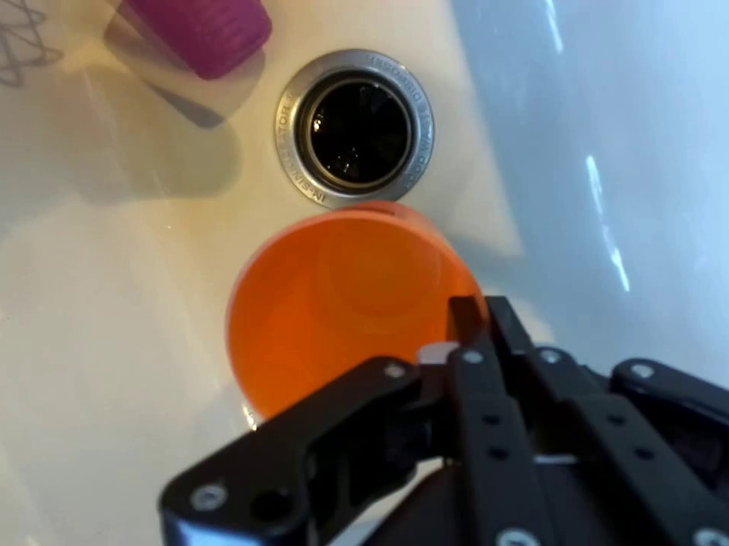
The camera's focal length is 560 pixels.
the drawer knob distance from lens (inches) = Can't see any drawer knob.
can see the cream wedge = No.
